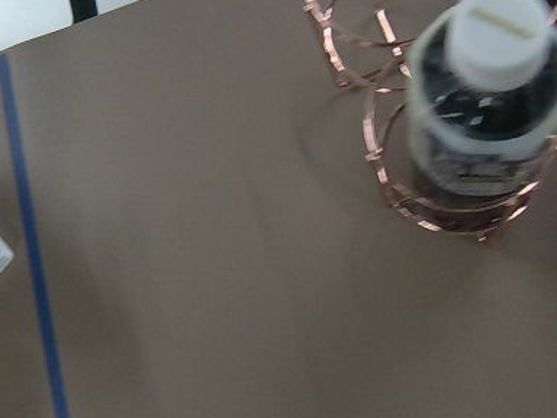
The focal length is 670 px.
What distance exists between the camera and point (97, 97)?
0.49m

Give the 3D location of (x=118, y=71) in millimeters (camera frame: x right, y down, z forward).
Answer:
(-116, -99, 489)

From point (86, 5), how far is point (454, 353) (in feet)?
1.32

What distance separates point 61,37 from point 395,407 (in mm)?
354

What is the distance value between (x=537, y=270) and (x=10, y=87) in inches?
15.39

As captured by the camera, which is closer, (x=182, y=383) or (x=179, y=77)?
(x=182, y=383)

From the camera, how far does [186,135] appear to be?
466 mm

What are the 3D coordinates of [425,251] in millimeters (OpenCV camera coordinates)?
(90, 26, 411)

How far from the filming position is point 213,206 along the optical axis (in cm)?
45.0

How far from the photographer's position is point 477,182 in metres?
0.28

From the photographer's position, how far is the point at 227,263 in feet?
1.44

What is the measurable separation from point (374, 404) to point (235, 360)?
90 millimetres

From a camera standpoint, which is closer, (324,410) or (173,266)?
(324,410)

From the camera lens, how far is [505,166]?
25.7 cm

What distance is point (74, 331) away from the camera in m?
0.45

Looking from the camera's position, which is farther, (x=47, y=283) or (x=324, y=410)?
(x=47, y=283)

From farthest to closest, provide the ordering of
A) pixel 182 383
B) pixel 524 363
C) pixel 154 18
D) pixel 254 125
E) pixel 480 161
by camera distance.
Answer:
1. pixel 154 18
2. pixel 254 125
3. pixel 182 383
4. pixel 524 363
5. pixel 480 161

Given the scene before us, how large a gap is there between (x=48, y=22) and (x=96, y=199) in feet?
0.81

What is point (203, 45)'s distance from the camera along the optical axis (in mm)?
478

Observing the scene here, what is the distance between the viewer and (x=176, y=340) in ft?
1.43

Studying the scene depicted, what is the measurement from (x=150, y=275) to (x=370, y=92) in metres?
0.19

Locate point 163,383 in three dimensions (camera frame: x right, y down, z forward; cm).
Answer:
(-7.4, 11.2, 43.1)

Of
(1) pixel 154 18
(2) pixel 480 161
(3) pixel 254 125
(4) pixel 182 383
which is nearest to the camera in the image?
(2) pixel 480 161
